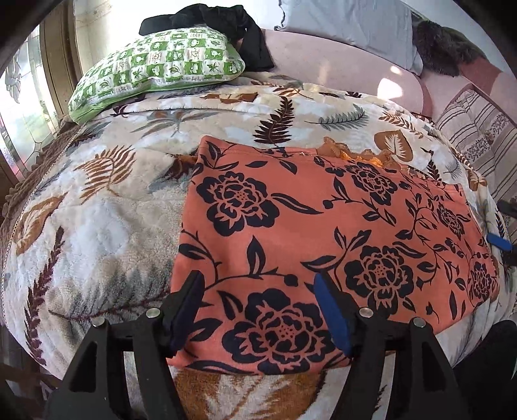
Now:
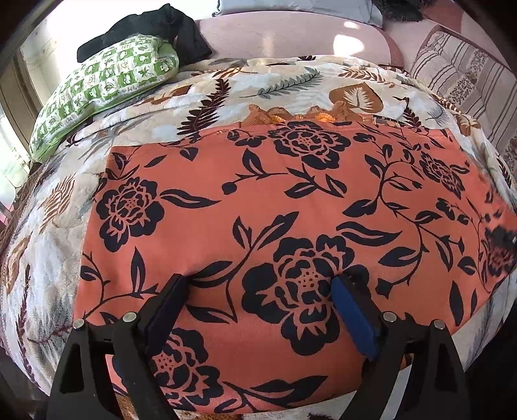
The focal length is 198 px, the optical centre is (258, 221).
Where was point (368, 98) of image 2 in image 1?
[402, 146]
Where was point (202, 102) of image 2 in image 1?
[271, 115]
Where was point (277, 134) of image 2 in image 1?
[351, 170]
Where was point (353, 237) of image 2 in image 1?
[402, 250]
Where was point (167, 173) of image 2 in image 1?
[273, 178]
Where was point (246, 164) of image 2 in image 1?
[336, 189]
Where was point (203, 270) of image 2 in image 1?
[316, 260]
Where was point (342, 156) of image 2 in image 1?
[392, 197]
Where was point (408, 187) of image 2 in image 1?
[429, 227]
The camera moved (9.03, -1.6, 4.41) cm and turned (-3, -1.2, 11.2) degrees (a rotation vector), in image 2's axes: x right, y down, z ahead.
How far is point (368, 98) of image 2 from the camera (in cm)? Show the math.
Same point in image 1: (402, 146)
Lens distortion: too large to triangulate
Estimated depth: about 29.7 cm
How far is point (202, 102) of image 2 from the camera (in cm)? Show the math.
Same point in image 1: (271, 115)
Lens distortion: too large to triangulate
Estimated depth: about 30.0 cm
